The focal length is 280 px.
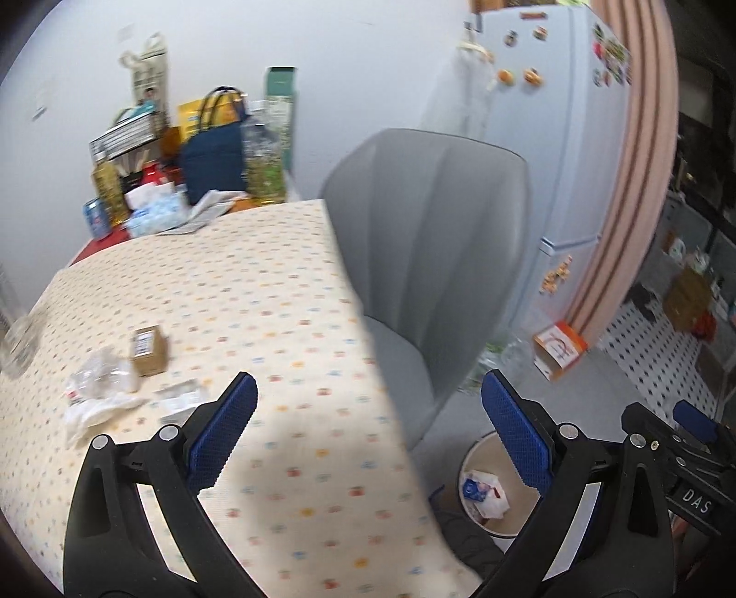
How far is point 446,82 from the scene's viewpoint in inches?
32.90

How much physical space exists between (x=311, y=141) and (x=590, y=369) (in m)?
1.597

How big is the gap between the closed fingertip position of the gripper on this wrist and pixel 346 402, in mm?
100

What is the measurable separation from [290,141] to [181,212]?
50.8 cm

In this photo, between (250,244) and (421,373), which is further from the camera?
(421,373)

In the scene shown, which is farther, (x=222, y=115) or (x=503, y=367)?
(x=503, y=367)

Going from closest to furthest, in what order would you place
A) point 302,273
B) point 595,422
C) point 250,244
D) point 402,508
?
point 402,508, point 302,273, point 250,244, point 595,422

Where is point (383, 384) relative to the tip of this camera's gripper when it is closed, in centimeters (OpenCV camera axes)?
(1.4, 4.4, 11.0)

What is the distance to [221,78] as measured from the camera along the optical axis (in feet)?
2.052

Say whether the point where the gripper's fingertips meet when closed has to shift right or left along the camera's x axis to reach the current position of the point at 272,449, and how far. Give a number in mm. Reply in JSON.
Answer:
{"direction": "left", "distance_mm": 70}

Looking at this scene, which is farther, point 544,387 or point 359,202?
point 544,387

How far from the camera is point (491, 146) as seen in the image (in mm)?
448

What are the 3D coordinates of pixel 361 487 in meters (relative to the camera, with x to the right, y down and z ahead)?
(-0.004, 0.130, 0.160)

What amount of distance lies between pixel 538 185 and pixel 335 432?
93.6 centimetres

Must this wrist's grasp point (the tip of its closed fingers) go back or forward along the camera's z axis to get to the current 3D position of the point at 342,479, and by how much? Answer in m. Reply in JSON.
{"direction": "forward", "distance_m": 0.033}

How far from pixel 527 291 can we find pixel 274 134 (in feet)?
3.122

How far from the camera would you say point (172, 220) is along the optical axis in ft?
1.529

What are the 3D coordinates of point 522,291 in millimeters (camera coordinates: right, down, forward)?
(585, -10, 956)

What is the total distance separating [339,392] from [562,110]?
36.83 inches

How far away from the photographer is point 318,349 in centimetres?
25.8

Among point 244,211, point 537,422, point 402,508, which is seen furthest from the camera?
point 244,211

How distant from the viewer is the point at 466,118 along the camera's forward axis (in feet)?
3.063

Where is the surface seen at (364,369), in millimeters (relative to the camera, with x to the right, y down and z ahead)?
(-3, 66, 243)

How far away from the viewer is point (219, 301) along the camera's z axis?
309 mm

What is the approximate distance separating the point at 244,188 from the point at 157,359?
1.628ft

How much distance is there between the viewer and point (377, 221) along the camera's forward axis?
61.8 cm

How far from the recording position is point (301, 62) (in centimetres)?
68.3
